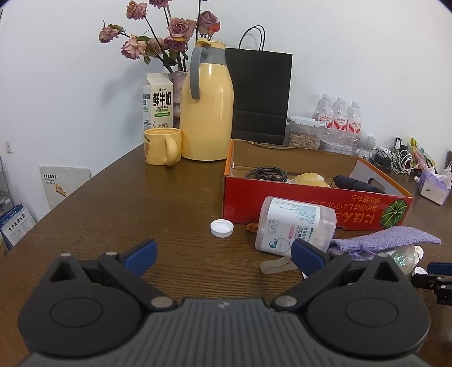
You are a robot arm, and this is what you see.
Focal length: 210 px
width (the white cap at [222, 228]) - 3.0 cm
which farther the yellow thermos jug at [208, 91] vs the white cap at [222, 228] - The yellow thermos jug
straight-line distance the yellow mug at [162, 142] to the white cap at [222, 228] - 28.6 cm
